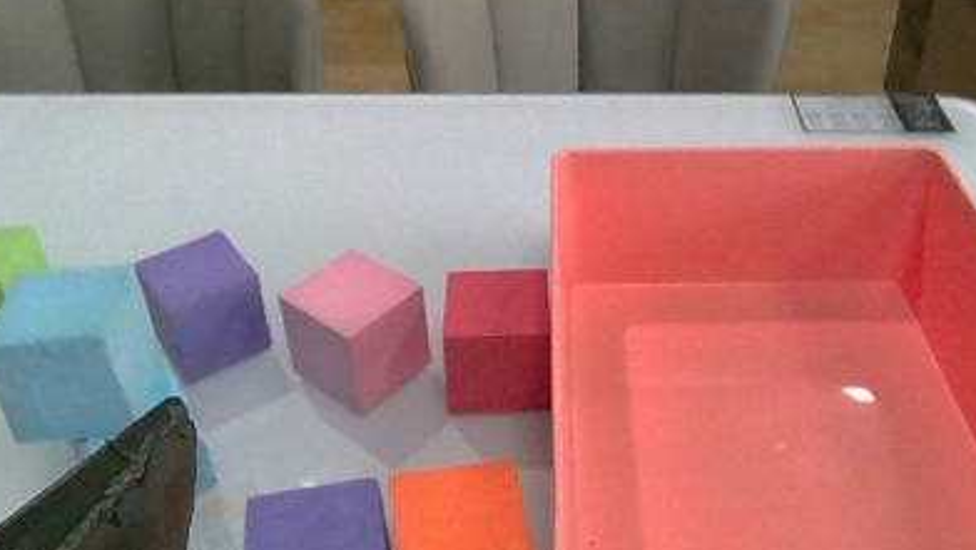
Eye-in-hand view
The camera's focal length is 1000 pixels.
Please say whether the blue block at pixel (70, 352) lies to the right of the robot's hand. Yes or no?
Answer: No
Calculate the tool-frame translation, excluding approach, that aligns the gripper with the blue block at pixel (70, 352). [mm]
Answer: 221 to the left, 216 down
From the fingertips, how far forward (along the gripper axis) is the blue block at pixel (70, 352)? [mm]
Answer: 293
